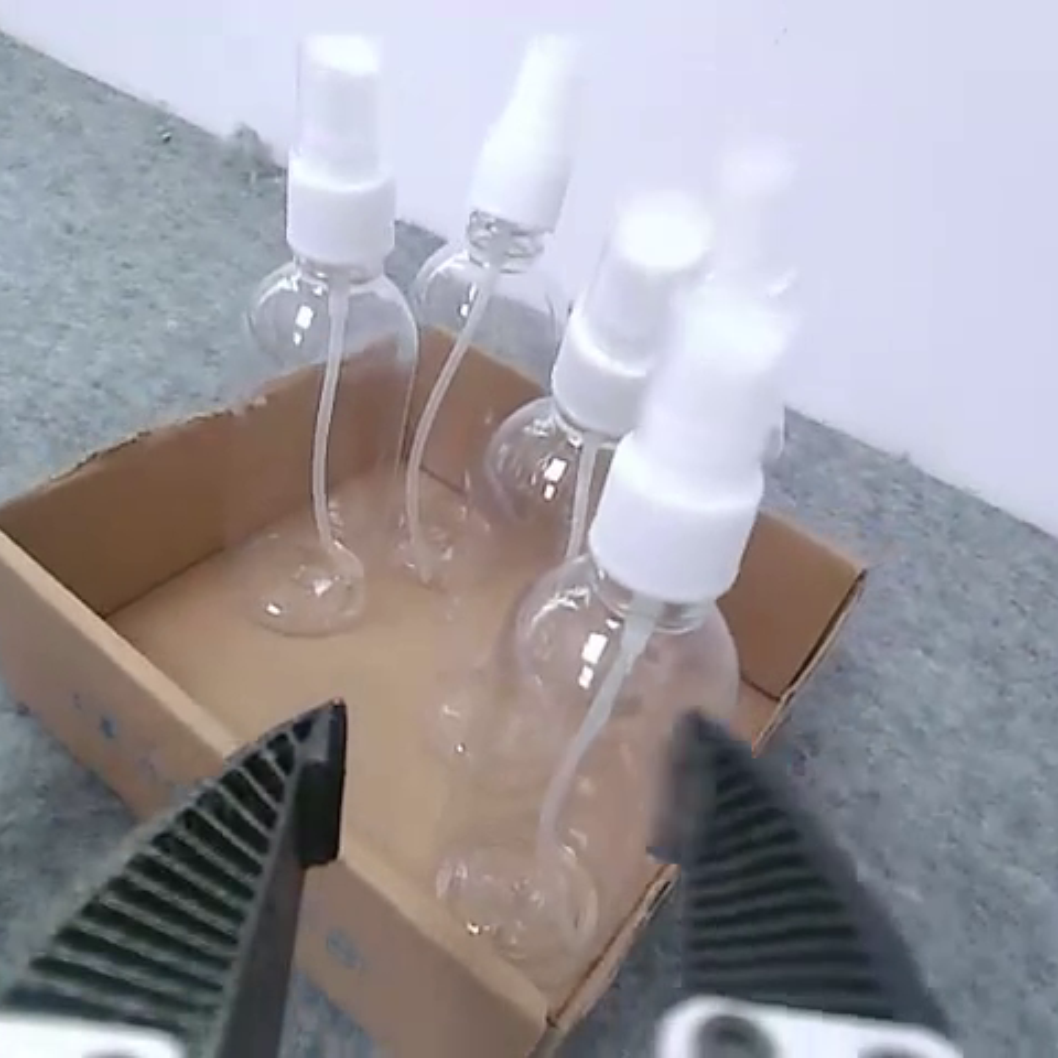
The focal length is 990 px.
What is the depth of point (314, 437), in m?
0.250
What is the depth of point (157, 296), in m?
0.395
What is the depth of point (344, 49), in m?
0.191
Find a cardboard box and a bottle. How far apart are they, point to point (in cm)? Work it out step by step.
Cardboard box: pixel (122, 651), depth ≈ 19.5 cm
Bottle: pixel (329, 309), depth ≈ 22.0 cm
Difference in the image plane ≈ 8.2 cm
Depth difference = 22.0 − 19.5 = 2.5 cm
Total distance = √(difference in the image plane² + depth difference²) = √(8.2² + 2.5²) = 8.6 cm
